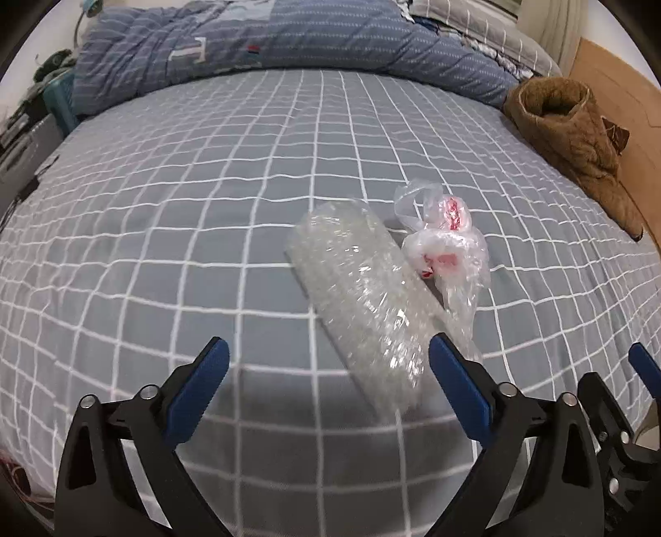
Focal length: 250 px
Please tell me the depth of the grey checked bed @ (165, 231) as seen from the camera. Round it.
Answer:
About 8 in.
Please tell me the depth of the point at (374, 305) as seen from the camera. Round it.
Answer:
About 5 in.
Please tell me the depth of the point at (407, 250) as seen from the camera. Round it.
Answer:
About 6 in.
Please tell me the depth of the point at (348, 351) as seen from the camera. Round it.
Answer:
About 6 in.
